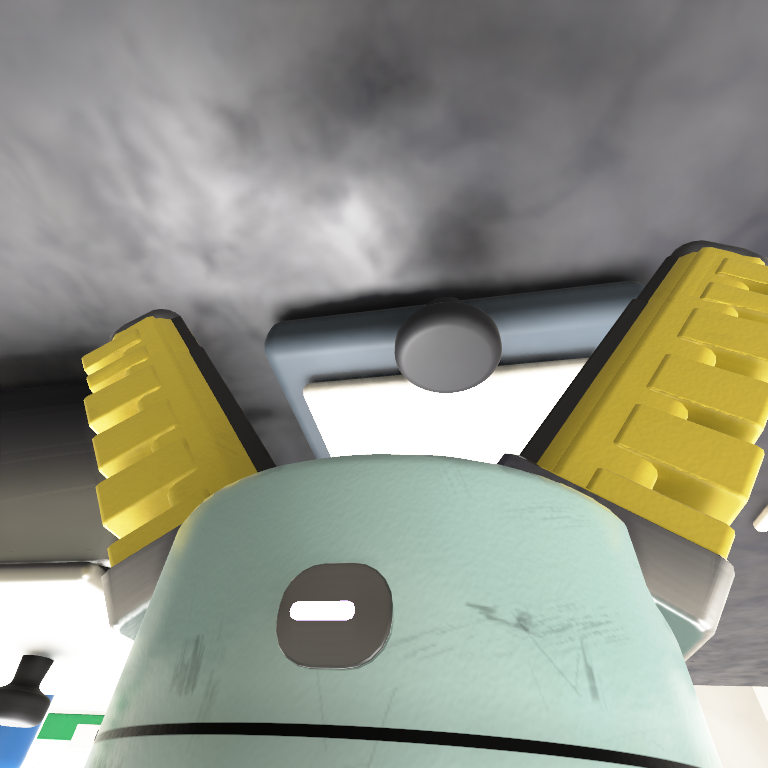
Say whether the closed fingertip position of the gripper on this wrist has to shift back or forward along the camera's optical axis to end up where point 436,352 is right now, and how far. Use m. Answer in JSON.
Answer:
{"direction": "forward", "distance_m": 0.031}

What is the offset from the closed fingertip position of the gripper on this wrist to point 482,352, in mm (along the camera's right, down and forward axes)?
(25, 4, 30)

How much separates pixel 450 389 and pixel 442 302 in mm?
33

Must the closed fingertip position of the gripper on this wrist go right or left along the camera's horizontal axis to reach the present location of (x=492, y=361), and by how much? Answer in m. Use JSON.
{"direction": "right", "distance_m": 0.029}

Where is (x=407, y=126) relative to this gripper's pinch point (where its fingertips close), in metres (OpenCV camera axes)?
(0.001, -0.069, 0.029)

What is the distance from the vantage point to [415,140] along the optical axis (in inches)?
5.86

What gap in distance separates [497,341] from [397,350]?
0.033m

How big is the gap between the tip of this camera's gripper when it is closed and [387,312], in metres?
0.074

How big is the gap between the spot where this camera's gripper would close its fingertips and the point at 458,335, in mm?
30

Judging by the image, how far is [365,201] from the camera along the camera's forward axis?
0.164 metres

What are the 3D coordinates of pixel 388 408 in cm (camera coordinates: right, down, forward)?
(0.2, 1.1, 19.8)

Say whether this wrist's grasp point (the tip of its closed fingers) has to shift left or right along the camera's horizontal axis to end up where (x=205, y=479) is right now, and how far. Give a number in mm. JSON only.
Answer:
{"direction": "left", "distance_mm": 35}

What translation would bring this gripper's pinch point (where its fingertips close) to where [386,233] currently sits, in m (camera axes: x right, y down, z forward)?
(-0.006, -0.043, 0.056)

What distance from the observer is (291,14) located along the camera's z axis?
0.417ft

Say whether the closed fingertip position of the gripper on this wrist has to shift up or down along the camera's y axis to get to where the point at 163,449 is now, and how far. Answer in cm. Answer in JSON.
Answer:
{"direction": "down", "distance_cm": 2.6}

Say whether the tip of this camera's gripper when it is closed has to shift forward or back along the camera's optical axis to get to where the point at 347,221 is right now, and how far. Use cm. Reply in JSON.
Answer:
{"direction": "forward", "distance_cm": 5.3}

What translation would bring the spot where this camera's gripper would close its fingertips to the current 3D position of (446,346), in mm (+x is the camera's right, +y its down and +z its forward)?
(13, 2, 29)

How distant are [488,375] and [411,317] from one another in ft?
0.111

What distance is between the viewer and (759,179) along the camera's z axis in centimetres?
15.2

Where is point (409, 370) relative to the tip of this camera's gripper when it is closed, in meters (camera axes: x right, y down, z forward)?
(0.002, 0.010, 0.037)
